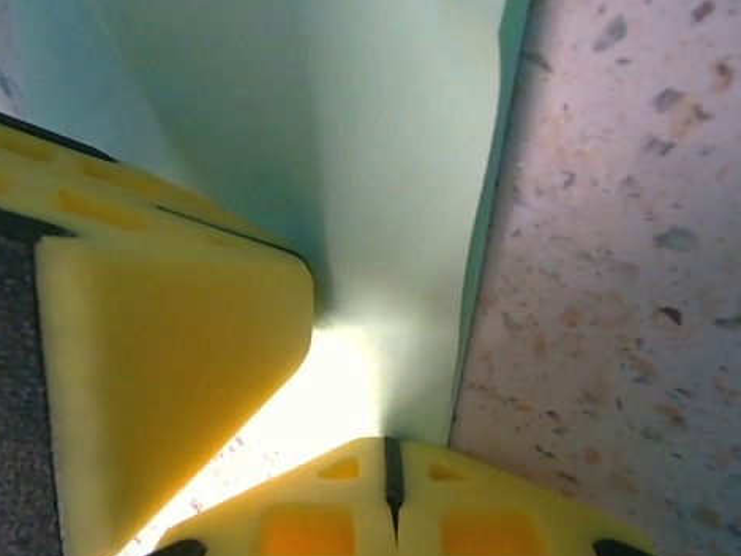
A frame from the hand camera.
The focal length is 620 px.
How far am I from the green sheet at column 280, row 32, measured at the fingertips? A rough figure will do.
~6 cm

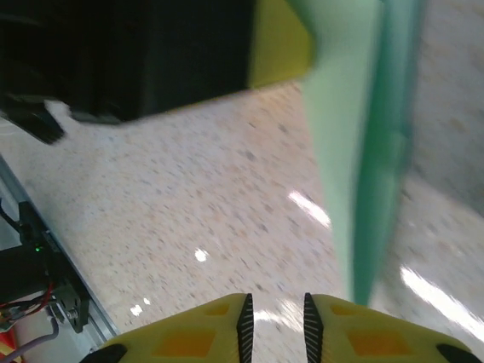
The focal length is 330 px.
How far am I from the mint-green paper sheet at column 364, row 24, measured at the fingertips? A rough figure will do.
~11 cm

